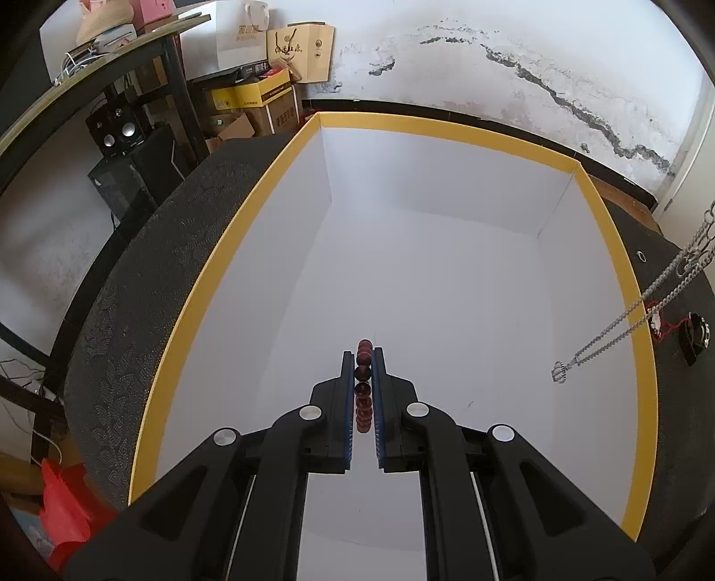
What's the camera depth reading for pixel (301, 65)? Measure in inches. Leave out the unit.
38.6
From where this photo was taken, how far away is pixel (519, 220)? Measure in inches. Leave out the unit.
9.5
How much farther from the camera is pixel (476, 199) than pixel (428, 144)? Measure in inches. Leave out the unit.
1.4
